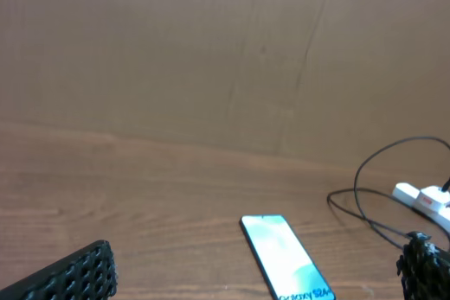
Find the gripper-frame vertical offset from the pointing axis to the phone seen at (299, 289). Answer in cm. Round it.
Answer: The gripper should go 21 cm down.
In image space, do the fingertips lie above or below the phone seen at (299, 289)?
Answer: The fingertips appear above the phone seen at (299, 289) in the photo.
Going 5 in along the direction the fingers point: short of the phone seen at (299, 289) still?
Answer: Yep
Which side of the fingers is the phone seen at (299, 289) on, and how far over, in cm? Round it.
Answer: From here, 6 cm right.
